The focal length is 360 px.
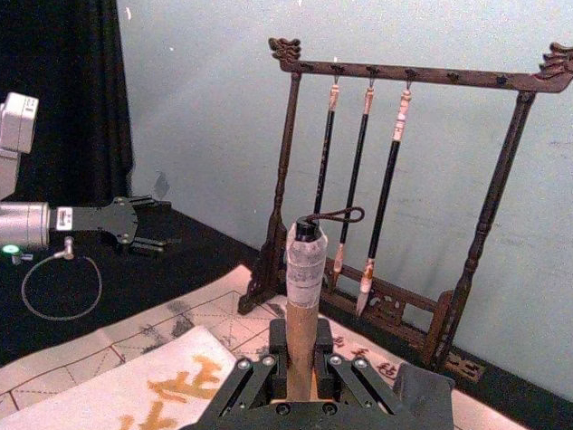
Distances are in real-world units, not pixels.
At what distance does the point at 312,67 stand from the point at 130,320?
40.0 cm

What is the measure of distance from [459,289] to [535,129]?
20.3cm

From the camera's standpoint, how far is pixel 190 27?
736 millimetres

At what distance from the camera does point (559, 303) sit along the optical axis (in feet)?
1.364

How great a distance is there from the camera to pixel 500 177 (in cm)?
33.0

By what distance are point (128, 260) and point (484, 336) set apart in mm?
579

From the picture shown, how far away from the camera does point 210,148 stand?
774 mm

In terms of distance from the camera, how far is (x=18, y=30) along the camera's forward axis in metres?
0.790

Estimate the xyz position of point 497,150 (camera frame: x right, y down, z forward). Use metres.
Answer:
(0.253, -0.077, 0.427)

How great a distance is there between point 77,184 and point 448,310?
3.165 feet

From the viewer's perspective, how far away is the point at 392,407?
0.372 ft

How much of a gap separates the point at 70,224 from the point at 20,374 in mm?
166

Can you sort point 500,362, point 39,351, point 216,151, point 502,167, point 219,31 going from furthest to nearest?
point 216,151 > point 219,31 > point 500,362 > point 39,351 > point 502,167

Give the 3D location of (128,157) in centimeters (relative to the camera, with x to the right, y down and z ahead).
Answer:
(-44.1, -15.9, 98.4)

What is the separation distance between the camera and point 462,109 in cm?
44.3

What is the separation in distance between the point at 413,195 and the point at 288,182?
0.752 feet

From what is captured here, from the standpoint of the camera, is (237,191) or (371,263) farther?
(237,191)

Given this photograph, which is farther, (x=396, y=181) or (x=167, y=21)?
(x=167, y=21)

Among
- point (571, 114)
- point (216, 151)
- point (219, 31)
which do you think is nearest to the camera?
point (571, 114)

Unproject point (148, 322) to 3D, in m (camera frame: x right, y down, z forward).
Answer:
(-0.184, 0.144, 0.472)

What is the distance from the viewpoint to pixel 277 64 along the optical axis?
61.6cm

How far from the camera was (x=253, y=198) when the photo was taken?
71.4 cm

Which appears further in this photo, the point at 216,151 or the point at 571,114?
the point at 216,151
